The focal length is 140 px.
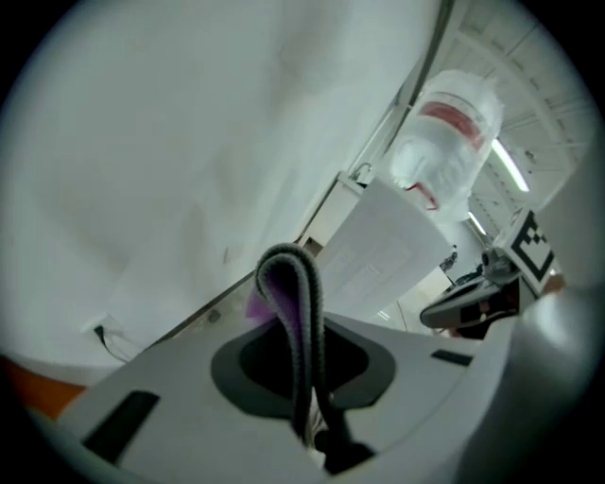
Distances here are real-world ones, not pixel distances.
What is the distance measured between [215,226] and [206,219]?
0.038 m

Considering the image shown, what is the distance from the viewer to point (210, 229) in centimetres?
31.2

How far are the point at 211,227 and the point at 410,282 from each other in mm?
541

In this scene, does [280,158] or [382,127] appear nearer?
[280,158]

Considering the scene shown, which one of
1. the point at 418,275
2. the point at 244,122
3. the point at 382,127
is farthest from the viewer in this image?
the point at 382,127

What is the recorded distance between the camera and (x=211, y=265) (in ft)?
1.308

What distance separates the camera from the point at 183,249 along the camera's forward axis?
0.267 metres

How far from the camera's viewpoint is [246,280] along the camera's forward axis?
809 millimetres

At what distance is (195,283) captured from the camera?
0.372 metres

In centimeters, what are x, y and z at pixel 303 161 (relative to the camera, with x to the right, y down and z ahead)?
(0.4, -29.4, 47.6)

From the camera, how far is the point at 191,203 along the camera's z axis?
0.738 feet

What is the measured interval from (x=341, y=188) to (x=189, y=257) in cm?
103.8

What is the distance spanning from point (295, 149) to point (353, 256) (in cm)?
36.0

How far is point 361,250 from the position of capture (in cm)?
36.8

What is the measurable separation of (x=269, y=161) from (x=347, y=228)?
10.56 inches

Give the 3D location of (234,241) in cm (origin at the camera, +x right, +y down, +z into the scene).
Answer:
(-22.1, -0.2, 44.0)

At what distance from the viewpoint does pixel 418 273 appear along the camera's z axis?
0.317 metres

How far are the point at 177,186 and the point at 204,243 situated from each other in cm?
17.6

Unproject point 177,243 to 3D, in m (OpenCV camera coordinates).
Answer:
(-0.263, 0.002, 0.243)

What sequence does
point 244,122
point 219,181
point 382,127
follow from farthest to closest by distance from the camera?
point 382,127 → point 219,181 → point 244,122

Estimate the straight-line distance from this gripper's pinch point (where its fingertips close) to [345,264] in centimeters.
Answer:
31.4

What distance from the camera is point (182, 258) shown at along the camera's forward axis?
0.915 feet

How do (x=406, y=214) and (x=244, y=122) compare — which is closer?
(x=244, y=122)

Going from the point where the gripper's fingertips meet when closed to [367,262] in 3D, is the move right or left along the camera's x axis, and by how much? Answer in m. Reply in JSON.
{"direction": "right", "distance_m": 0.170}

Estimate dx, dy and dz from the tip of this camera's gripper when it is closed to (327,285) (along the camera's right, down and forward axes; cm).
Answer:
(7.3, 8.7, 34.2)

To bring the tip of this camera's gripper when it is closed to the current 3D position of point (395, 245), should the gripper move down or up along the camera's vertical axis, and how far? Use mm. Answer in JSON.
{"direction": "up", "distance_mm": 46}

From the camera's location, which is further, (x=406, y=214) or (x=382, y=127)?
(x=382, y=127)
